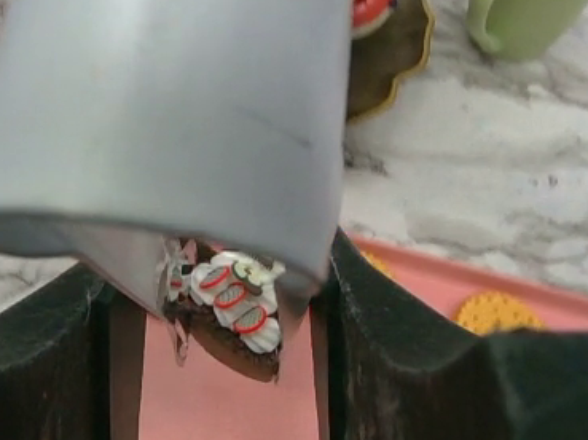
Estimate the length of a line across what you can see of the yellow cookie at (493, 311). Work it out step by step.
Real size ≈ 4.0 cm
Edges: (456, 315), (529, 308)
Size in pixels = sqrt((529 - 456)^2 + (315 - 308)^2) = 73 px
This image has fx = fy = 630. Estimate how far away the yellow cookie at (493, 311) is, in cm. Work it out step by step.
Depth = focal length * real size / size in pixels = 630 * 4.0 / 73 = 34.5 cm
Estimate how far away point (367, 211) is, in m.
0.375
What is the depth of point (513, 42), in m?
0.433
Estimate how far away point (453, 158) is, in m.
0.401
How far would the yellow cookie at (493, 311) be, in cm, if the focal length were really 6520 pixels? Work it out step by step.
Depth = focal length * real size / size in pixels = 6520 * 4.0 / 73 = 357.3 cm
